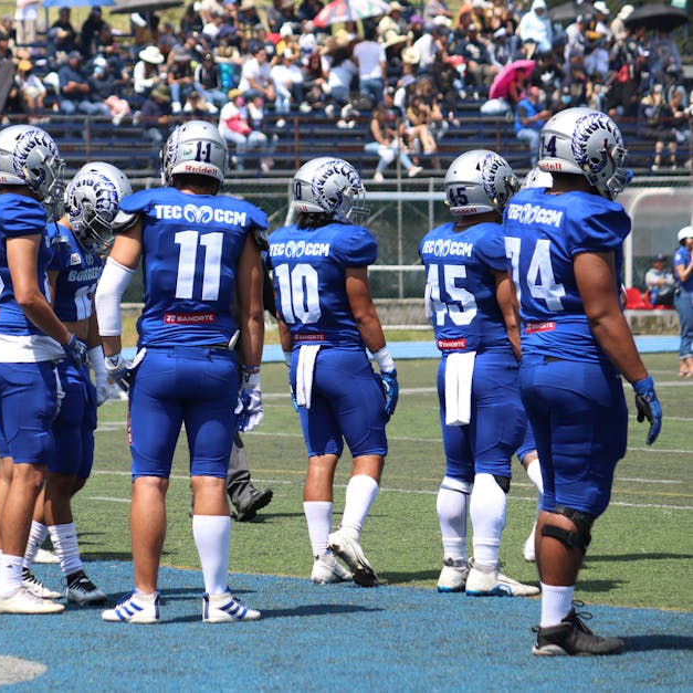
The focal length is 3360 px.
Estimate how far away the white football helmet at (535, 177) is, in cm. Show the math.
Endpoints: (522, 184), (552, 184)
Physical span ≈ 16.1 cm
Apparent span = 552 - 522 = 30 px
Distance from the camera = focal length × physical span / apparent span = 3360 × 16.1 / 30 = 1803.2 cm
